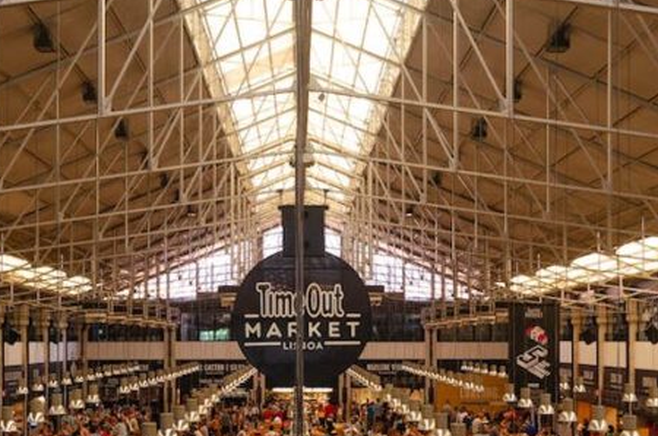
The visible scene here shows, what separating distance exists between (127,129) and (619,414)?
16.2 metres

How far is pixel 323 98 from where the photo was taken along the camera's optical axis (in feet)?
64.0

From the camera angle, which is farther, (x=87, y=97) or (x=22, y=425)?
(x=22, y=425)

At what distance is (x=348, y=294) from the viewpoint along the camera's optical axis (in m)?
8.22

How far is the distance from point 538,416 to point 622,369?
498 cm

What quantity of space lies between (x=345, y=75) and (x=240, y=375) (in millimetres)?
18696

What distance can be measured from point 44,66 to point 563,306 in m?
21.0

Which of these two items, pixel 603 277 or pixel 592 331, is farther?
pixel 592 331

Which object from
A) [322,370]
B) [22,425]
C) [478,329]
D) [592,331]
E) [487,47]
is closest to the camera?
[322,370]

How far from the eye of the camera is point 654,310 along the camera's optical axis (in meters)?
22.4

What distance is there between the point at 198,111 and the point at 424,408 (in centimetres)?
743

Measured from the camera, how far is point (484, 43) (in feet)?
46.0

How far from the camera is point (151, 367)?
140 ft

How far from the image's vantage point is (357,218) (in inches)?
1166

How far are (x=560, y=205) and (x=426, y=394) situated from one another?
1179cm

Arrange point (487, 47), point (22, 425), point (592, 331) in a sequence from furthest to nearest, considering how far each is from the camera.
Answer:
point (592, 331) → point (22, 425) → point (487, 47)

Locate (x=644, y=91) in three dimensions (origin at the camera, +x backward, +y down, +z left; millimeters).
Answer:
(-13293, -1490, -3751)

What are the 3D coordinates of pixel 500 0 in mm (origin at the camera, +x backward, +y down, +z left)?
(-12097, -2326, -1850)

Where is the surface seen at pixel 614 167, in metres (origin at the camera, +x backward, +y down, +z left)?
(-17.13, -0.76, -4.41)

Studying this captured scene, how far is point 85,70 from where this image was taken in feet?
46.0

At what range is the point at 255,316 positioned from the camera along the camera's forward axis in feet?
26.2

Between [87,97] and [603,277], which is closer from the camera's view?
[87,97]

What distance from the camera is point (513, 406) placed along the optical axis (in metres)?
26.1
